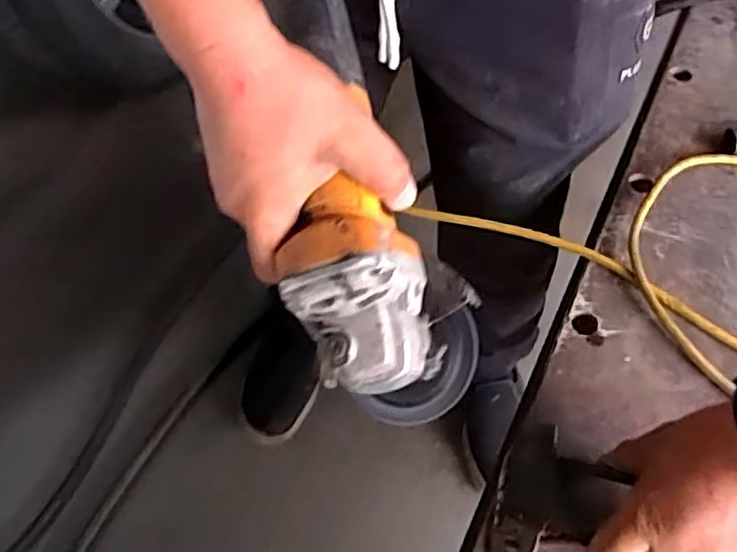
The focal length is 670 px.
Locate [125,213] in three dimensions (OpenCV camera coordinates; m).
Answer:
(-0.513, -0.134, 1.468)

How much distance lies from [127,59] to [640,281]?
0.990 m

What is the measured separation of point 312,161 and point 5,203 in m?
1.112

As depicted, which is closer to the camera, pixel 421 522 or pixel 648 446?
pixel 648 446

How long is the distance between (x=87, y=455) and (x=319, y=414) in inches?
13.78

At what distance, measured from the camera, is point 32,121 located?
1309 millimetres

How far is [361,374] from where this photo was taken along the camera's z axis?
37.4 centimetres

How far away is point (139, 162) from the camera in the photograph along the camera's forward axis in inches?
58.75

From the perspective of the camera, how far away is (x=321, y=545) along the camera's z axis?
0.980 meters

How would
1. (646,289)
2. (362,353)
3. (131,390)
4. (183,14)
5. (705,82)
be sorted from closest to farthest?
(183,14), (362,353), (646,289), (705,82), (131,390)

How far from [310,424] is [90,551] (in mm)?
339

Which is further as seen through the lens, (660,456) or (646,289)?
(646,289)

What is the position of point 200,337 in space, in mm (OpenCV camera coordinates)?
(-270, 100, 1112)

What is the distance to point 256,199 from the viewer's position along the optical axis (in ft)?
1.193

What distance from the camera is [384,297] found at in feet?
1.199

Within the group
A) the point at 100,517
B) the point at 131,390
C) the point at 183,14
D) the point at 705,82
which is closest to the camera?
the point at 183,14

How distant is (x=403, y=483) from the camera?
1022 mm

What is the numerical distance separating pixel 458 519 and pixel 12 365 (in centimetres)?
86.8

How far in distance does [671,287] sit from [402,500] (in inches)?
24.25

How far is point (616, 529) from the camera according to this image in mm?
382

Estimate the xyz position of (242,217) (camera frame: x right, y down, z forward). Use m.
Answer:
(-0.069, -0.033, 0.377)

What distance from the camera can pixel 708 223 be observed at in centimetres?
56.9

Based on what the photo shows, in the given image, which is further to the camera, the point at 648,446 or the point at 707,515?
the point at 648,446
